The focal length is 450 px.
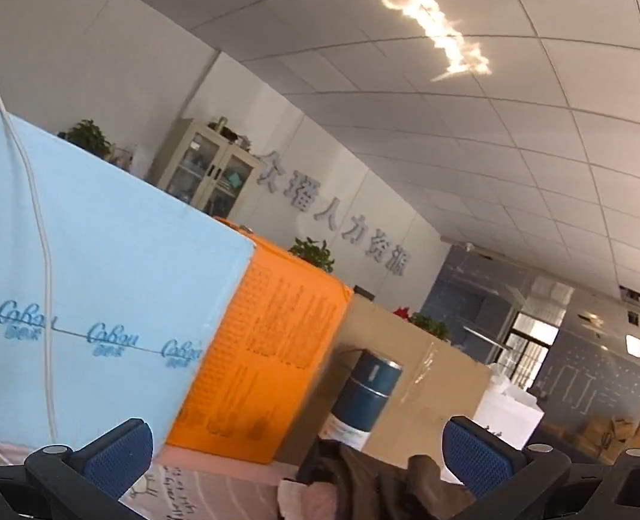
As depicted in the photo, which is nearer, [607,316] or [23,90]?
[23,90]

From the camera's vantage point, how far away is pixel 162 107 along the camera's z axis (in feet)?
11.987

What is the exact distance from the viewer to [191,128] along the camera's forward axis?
141.98 inches

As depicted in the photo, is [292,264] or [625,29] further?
[625,29]

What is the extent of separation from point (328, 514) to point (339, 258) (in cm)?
497.6

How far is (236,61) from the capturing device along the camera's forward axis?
3.955 meters

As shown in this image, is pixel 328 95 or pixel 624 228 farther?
pixel 328 95

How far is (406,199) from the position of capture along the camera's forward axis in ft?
18.549

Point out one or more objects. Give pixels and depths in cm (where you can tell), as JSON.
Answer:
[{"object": "white cable", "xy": [47, 272]}, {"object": "pale pink cloth", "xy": [309, 499], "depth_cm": 41.6}, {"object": "printed checked sheet", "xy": [189, 493], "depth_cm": 41.2}]

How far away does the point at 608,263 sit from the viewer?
388.0 centimetres

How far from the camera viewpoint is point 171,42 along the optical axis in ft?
11.612

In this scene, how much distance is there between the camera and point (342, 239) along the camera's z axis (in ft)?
17.336

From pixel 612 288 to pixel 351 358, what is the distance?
4942mm

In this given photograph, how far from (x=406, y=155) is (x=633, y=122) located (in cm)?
256.8

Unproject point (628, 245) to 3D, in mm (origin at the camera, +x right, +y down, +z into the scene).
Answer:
(2715, -211, 3269)

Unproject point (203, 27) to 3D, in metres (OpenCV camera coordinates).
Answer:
(-0.982, -2.075, 3.473)

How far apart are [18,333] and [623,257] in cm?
447.1

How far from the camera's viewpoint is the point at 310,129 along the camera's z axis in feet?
15.318
